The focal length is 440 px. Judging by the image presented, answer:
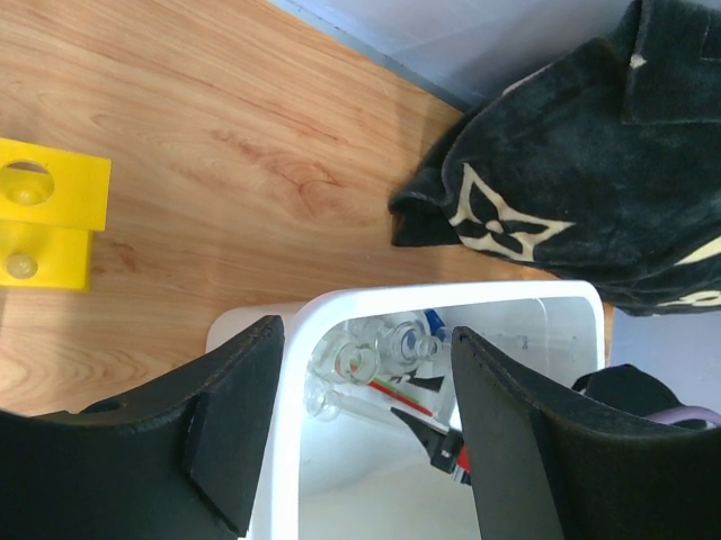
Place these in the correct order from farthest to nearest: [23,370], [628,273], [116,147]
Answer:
[628,273] → [116,147] → [23,370]

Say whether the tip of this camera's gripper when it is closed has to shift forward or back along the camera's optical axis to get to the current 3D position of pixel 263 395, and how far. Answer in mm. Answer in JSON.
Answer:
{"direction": "back", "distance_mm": 26}

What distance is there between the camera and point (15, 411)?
282 millimetres

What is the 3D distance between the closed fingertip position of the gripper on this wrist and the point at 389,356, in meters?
0.263

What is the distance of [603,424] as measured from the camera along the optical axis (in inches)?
2.66

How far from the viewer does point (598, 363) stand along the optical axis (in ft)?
1.304

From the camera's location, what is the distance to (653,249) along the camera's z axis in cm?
44.1

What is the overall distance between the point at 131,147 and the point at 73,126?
0.120 ft

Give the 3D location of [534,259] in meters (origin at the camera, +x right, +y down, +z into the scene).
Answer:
(0.197, -0.017, 0.518)

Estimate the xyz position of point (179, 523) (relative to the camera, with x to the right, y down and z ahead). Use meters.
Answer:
(-0.032, 0.043, 0.075)

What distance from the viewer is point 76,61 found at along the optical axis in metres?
0.298

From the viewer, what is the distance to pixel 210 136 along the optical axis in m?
0.355

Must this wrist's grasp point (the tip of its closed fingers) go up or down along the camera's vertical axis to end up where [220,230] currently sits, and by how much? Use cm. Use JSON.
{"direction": "up", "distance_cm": 5.5}

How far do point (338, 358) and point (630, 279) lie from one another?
0.347m

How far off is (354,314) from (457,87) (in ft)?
1.373

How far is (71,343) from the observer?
0.300 meters

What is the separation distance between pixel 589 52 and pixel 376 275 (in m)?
0.270

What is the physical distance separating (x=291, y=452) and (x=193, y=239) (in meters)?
0.208

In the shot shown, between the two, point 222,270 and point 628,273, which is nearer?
point 222,270

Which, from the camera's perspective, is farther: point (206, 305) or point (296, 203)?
point (296, 203)

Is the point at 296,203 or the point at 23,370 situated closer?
the point at 23,370

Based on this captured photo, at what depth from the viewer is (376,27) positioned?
0.445m

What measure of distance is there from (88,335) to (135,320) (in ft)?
0.104

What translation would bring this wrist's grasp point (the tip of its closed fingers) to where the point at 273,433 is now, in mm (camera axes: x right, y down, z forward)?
(-43, 56, 55)

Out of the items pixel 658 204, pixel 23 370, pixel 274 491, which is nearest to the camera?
pixel 274 491

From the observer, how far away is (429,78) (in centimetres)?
52.3

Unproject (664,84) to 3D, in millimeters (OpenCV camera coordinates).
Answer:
(208, -133, 305)
